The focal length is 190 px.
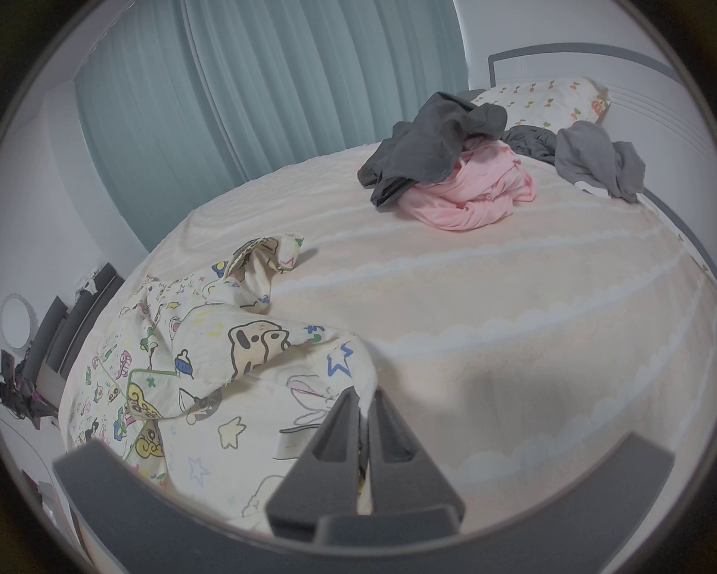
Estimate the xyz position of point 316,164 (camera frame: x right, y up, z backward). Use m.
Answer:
(-0.166, 0.487, -0.681)

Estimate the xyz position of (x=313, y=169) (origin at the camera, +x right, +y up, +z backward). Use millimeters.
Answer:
(-161, 422, -620)

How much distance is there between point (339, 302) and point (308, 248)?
104 mm

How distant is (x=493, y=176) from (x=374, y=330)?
0.21m

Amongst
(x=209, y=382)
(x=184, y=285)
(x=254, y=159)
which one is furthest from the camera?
(x=254, y=159)

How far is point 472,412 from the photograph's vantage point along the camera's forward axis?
8.3 cm

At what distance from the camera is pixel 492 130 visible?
0.497 ft

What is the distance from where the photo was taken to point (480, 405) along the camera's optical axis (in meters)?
0.08

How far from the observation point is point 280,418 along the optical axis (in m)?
0.10

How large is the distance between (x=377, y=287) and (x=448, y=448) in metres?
0.12

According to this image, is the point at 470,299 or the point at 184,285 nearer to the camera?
the point at 470,299

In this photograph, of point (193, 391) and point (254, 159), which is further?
point (254, 159)

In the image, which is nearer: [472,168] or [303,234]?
[472,168]

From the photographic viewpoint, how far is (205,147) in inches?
38.02

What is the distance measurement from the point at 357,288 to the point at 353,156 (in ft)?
2.16

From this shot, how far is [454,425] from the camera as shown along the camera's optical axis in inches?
3.20

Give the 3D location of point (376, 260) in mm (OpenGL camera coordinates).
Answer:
(18, 26, -184)

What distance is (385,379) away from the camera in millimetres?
108

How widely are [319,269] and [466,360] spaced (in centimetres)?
15.4

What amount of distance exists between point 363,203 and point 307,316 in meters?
0.21

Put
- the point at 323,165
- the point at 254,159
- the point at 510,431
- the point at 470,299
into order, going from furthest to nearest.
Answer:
1. the point at 254,159
2. the point at 323,165
3. the point at 470,299
4. the point at 510,431

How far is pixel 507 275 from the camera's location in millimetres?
134

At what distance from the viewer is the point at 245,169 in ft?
3.77
